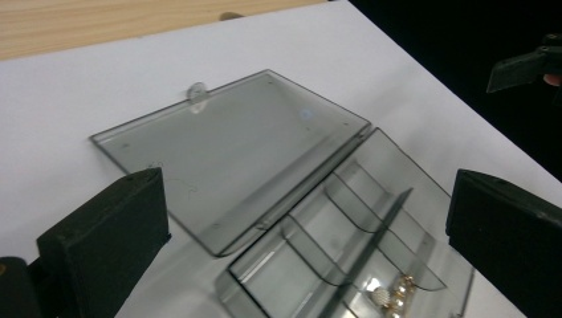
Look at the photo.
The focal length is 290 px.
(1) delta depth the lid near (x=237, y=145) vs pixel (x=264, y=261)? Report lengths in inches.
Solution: 1.8 inches
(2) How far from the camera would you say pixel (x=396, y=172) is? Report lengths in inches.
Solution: 10.2 inches
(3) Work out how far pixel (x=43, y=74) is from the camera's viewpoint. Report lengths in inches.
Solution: 8.0 inches
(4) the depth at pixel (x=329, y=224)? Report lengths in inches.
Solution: 9.0 inches
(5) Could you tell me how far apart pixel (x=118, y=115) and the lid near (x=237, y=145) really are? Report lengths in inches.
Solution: 3.5 inches
